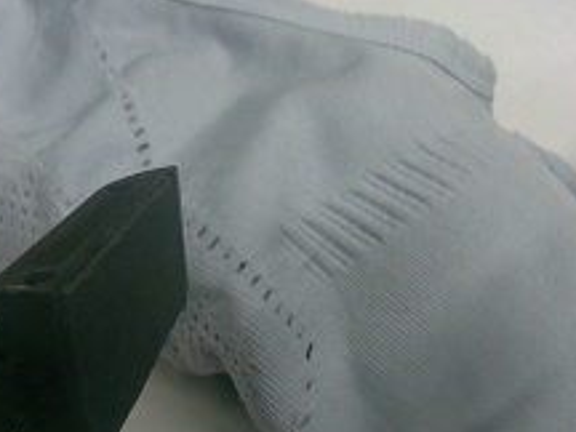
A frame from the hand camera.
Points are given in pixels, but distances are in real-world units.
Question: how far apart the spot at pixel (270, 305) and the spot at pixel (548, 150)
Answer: 6.9 inches

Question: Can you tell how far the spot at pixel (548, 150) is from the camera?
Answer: 9.7 inches

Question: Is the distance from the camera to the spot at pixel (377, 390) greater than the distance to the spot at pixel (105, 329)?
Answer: yes

